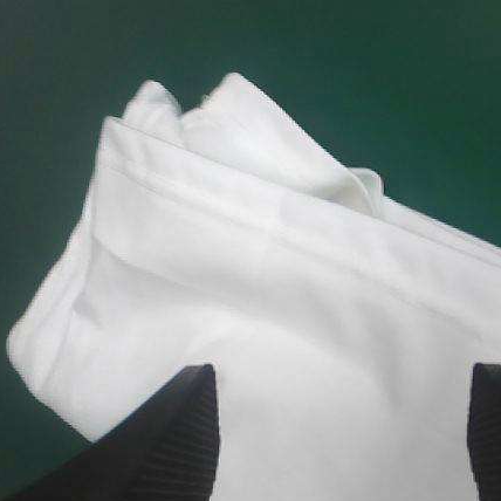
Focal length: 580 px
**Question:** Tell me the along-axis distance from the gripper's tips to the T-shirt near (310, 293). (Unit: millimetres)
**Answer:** 128 millimetres

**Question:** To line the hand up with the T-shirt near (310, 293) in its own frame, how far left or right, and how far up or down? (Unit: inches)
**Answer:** left by 0.4 inches; down by 1.3 inches

